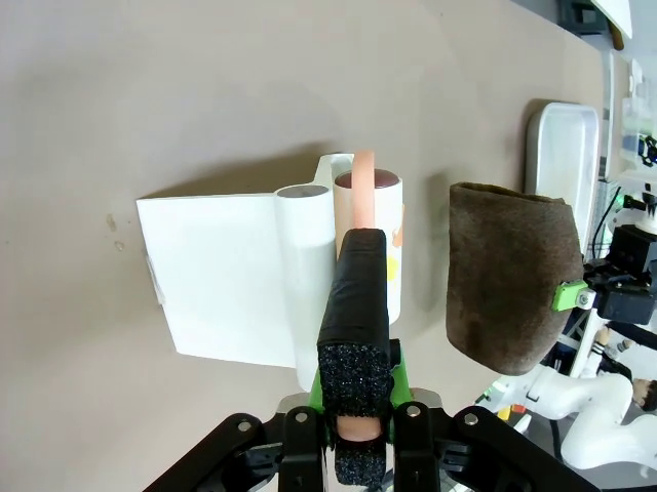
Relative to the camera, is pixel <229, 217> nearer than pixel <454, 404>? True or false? true
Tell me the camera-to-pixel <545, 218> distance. The depth is 262 mm.
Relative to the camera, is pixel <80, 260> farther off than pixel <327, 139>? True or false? false
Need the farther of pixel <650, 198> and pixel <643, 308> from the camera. Pixel <650, 198>, I'd say.
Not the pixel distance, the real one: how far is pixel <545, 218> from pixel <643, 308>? About 147 mm.
